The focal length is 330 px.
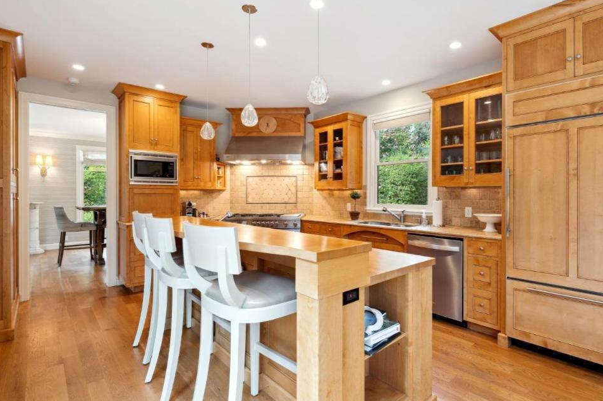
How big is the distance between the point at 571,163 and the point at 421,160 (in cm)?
191

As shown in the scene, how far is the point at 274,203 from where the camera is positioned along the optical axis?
5.54 meters

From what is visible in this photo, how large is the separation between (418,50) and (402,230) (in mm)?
1768

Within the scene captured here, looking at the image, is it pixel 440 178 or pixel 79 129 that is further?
pixel 79 129

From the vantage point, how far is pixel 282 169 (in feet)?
18.2

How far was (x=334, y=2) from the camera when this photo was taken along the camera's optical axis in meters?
2.35

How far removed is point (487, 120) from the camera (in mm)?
3124

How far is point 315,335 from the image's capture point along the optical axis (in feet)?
4.35

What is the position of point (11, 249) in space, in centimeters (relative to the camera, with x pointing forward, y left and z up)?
(307, 248, -42)

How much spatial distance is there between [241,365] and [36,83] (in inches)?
171

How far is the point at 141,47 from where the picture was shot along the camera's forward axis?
3.19 metres

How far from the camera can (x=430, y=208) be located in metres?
3.94

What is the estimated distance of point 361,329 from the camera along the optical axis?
4.88 ft

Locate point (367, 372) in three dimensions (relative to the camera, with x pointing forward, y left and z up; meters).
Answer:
(1.94, -0.39, -1.01)

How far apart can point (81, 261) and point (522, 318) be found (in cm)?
691

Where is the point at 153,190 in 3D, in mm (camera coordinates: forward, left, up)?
(4479, 1893, 133)

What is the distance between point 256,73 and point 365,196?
2187 mm

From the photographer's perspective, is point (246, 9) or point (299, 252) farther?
point (246, 9)

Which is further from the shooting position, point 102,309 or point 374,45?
point 102,309

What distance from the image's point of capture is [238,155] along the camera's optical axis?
5079 mm

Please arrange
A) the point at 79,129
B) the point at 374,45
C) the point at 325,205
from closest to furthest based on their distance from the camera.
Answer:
the point at 374,45 < the point at 325,205 < the point at 79,129

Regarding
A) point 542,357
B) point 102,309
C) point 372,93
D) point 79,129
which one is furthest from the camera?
point 79,129

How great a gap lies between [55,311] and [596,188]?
4.94 meters
